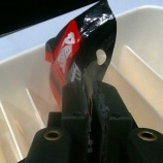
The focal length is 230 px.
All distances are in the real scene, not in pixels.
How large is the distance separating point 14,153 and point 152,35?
179 millimetres

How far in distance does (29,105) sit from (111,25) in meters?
0.14

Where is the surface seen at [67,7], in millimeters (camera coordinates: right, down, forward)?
(-81, -412, 1270)

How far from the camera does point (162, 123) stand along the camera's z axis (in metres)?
0.18

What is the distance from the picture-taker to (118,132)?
0.253 feet

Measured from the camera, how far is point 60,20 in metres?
0.38

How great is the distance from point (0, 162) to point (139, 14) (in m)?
0.18

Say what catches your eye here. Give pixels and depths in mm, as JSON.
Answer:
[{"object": "packet", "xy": [81, 44], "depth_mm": 108}]

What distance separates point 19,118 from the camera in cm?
21.8

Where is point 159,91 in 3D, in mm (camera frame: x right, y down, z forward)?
(68, 9, 204)

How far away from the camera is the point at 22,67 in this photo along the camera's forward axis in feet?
0.62

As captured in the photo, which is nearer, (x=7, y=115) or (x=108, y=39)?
(x=108, y=39)

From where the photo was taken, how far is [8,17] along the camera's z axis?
1142 mm

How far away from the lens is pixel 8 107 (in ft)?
0.67

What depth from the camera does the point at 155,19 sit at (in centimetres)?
21.7

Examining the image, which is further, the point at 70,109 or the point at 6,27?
the point at 6,27

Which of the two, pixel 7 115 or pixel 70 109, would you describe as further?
pixel 7 115
